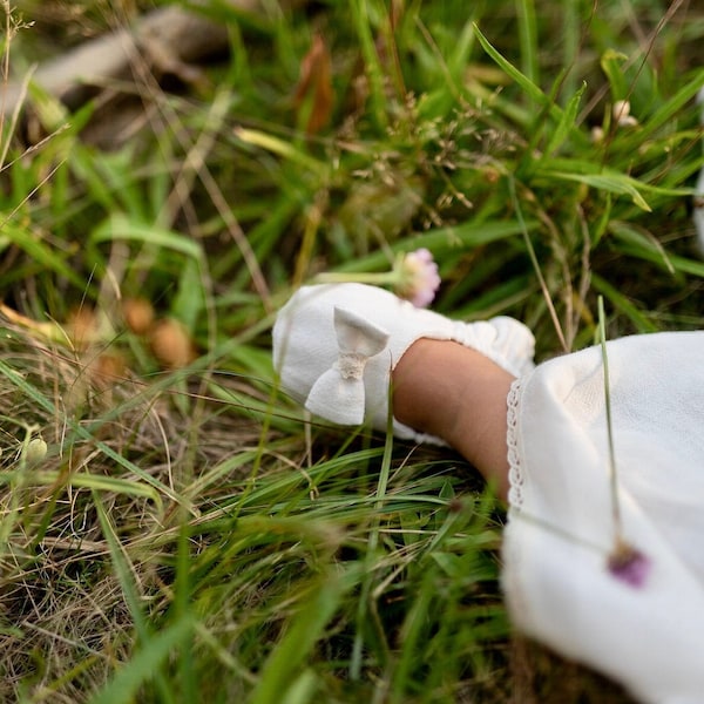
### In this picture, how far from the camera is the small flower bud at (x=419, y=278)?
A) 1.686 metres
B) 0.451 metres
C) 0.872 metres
B

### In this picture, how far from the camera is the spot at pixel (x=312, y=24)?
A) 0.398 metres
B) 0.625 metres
B

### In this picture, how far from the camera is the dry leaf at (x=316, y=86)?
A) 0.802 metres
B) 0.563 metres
B

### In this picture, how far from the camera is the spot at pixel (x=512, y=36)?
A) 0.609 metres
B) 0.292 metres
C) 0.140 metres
A

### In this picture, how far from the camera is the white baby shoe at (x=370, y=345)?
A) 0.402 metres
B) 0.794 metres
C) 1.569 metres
A

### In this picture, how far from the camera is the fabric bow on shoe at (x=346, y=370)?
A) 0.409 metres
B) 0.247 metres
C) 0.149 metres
A

